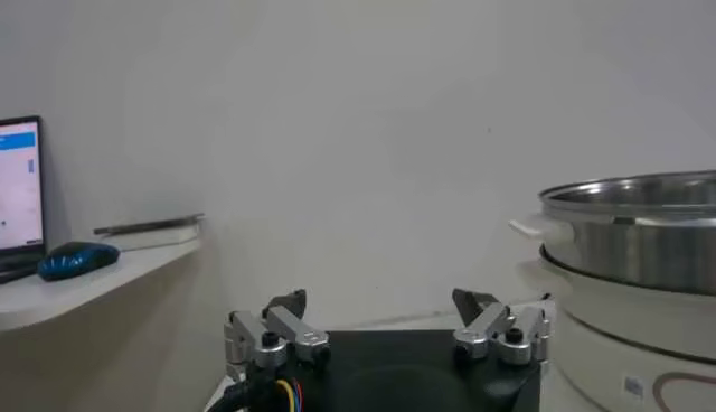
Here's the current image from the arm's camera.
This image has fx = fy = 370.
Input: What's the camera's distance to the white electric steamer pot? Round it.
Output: approx. 32 cm
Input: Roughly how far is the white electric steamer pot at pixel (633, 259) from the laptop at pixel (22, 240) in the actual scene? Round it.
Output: approx. 86 cm
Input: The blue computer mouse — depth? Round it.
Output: approx. 43 cm
